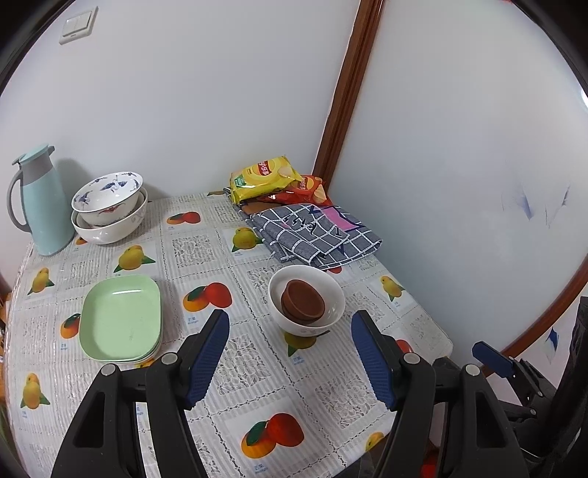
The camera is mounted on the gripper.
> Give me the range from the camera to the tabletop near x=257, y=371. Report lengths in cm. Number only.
28.3
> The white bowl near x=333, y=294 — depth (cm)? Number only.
36.4
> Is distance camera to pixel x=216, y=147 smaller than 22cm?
No.
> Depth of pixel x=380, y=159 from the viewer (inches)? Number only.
23.3
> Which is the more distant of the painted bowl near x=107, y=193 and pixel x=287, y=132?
pixel x=287, y=132
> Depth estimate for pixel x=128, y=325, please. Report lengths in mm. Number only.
260
